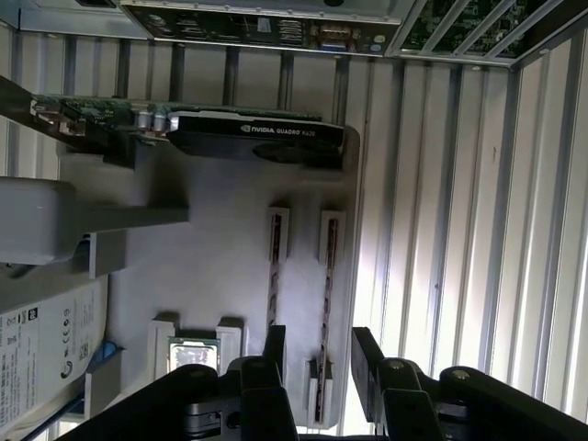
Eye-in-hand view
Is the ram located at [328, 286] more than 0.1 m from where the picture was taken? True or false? True
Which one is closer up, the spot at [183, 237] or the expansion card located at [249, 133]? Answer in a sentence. Comparing the spot at [183, 237] with the expansion card located at [249, 133], the nearer to the camera is the expansion card located at [249, 133].
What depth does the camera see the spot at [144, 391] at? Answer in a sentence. From the lens, the spot at [144, 391] is about 0.094 m away.
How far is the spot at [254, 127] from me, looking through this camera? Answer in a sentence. The range from the camera to the spot at [254, 127] is 0.177 m.
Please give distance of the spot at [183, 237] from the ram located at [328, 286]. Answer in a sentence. distance from the spot at [183, 237] to the ram located at [328, 286] is roughly 0.107 m
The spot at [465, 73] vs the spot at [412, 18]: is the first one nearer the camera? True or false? False
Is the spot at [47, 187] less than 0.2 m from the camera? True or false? True
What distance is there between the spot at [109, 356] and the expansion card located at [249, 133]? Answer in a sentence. From the spot at [109, 356] to the expansion card located at [249, 133] it is 0.188 m.
